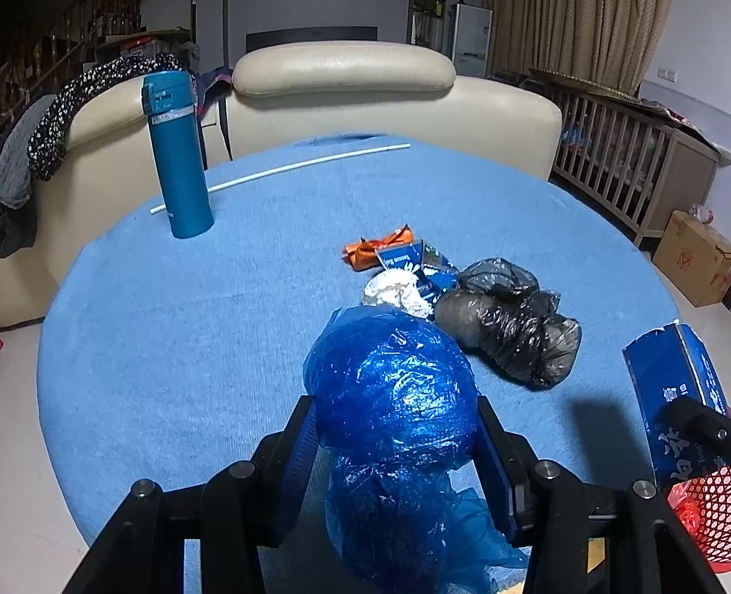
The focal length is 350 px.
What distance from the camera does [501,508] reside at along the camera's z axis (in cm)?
6.6

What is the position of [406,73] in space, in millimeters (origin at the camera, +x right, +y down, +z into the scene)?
(83, -512, 664)

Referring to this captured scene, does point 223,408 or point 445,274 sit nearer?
point 223,408

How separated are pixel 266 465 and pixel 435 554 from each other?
57mm

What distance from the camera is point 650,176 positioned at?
1301 millimetres

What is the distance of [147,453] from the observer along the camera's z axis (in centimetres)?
19.0

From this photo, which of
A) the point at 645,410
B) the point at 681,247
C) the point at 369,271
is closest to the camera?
the point at 645,410

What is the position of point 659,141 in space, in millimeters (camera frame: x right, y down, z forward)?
(1516, -856, 1174)

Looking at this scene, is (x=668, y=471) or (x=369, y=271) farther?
(x=369, y=271)

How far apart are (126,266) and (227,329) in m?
0.22

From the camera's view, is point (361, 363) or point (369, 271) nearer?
point (361, 363)

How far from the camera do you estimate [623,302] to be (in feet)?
1.07

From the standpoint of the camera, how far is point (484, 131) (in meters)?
0.78

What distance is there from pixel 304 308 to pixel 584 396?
0.26 meters

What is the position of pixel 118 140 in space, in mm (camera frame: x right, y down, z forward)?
(-629, -401, 637)

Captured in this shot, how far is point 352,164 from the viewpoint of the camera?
0.63 metres

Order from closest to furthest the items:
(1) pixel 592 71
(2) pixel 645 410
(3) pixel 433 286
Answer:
(2) pixel 645 410 < (3) pixel 433 286 < (1) pixel 592 71

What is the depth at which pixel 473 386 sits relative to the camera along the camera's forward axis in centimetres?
10.9

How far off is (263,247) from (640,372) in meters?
0.39

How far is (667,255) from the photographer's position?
1438mm

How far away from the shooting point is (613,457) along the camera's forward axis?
0.19 metres

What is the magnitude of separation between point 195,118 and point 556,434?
498mm

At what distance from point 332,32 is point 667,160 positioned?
4030 mm
